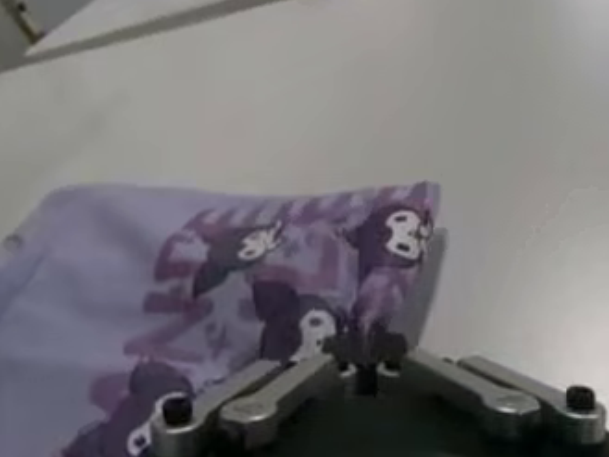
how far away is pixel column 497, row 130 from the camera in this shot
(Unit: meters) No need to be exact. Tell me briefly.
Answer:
0.31 meters or so.
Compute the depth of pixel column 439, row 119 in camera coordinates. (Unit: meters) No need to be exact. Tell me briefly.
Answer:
Close to 0.34 meters.
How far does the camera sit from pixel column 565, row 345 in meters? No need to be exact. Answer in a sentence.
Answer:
The camera is 0.19 meters from pixel column 565, row 345.
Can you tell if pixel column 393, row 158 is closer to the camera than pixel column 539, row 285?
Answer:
no
